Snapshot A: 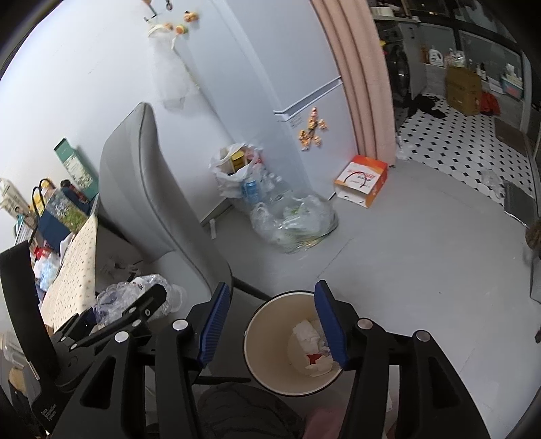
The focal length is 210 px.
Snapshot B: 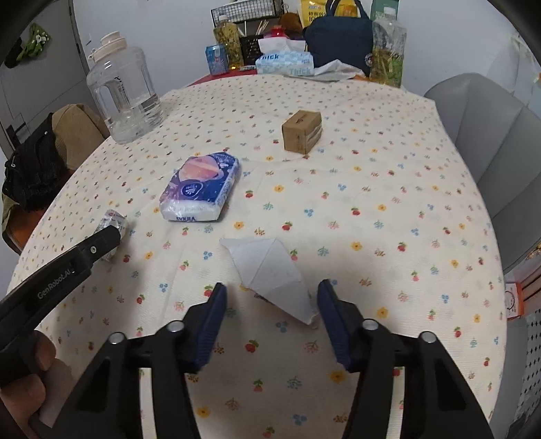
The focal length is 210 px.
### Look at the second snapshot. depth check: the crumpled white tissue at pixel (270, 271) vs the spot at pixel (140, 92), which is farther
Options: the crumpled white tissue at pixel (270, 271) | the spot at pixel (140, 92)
the spot at pixel (140, 92)

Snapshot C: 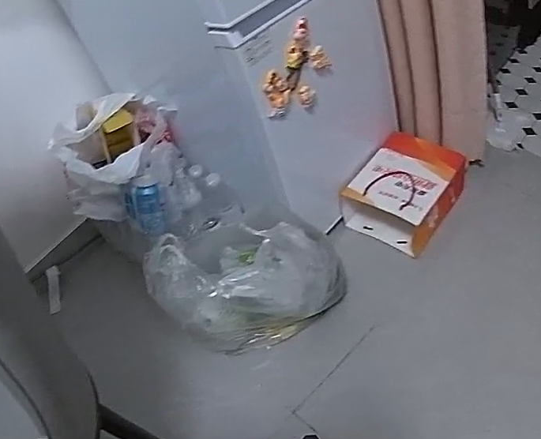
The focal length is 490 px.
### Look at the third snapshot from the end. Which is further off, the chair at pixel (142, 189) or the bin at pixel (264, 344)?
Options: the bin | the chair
the bin

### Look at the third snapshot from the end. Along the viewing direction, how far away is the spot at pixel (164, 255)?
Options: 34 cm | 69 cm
69 cm

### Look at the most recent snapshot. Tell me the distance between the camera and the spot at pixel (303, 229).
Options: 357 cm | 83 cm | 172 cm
83 cm

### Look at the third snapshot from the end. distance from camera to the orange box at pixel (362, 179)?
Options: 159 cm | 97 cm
97 cm

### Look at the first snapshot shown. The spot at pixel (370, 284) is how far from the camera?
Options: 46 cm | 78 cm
78 cm

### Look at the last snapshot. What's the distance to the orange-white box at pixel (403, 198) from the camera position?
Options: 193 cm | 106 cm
106 cm

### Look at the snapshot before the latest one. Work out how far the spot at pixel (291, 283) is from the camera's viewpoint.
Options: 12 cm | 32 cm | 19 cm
12 cm

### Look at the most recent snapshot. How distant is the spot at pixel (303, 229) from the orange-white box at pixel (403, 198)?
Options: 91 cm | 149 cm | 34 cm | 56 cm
34 cm

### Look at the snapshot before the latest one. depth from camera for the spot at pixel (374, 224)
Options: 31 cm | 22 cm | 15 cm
15 cm

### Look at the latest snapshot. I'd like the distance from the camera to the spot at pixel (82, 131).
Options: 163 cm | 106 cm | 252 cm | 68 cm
106 cm

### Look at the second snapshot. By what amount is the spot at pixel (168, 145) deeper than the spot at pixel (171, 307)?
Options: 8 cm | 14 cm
14 cm

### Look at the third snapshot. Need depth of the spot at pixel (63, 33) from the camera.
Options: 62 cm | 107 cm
107 cm

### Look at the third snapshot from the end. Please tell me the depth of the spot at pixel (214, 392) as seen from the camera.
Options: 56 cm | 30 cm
30 cm

